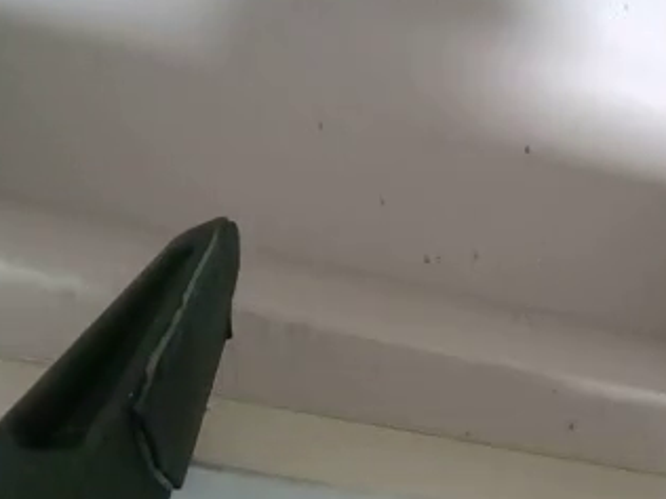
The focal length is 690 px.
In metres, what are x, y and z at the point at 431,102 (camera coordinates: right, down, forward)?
(0.040, -0.059, 0.273)

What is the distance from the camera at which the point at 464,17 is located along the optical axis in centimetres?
26.9

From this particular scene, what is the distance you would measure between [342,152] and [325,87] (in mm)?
26

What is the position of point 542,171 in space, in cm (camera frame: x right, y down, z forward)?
(8.6, -3.2, 27.3)

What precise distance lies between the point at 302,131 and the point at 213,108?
0.113ft

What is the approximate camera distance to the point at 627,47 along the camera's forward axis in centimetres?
26.5

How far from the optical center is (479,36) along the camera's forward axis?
269 millimetres

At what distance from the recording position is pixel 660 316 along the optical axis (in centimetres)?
27.5

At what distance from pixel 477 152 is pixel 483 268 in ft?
0.15

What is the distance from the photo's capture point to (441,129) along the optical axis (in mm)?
274

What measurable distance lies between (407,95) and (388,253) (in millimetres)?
63

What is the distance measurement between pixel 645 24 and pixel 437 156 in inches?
3.99

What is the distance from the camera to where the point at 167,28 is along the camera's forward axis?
276 millimetres

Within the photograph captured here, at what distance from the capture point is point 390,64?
273mm

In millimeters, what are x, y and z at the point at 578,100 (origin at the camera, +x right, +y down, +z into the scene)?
(100, -61, 269)

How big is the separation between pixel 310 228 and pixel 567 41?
128mm

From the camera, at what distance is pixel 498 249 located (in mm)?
277

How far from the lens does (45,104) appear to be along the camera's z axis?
0.922 feet
